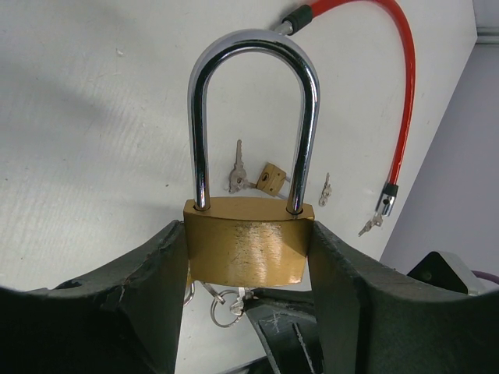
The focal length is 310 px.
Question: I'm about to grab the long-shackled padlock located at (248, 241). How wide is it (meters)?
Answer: 0.04m

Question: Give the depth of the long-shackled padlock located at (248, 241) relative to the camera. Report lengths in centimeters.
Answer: 13cm

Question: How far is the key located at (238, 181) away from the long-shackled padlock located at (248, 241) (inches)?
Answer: 7in

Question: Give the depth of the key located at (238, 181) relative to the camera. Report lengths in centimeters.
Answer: 30cm

